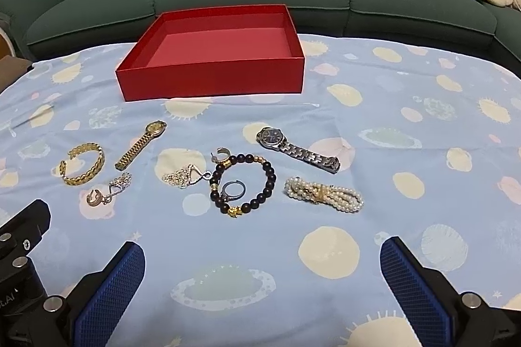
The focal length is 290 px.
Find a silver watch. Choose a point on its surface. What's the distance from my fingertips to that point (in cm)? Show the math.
Where the fingertips would meet: at (262, 236), depth ≈ 12.9 cm
Silver watch: at (271, 138), depth ≈ 29.6 cm
Ahead = object depth - fingertip depth = 29.6 - 12.9 = 16.7 cm
Right of the fingertips ≈ 1.1 cm
Down from the fingertips ≈ -5.4 cm
Total distance = √(ahead² + right² + down²) = √(16.7² + 1.1² + (-5.4)²) = 17.6 cm
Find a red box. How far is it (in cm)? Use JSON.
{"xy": [218, 50], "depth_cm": 46.3}
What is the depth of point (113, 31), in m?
0.95
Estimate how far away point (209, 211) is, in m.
0.24
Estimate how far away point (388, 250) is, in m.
0.10
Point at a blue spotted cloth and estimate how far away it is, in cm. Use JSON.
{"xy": [263, 337], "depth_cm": 16.7}
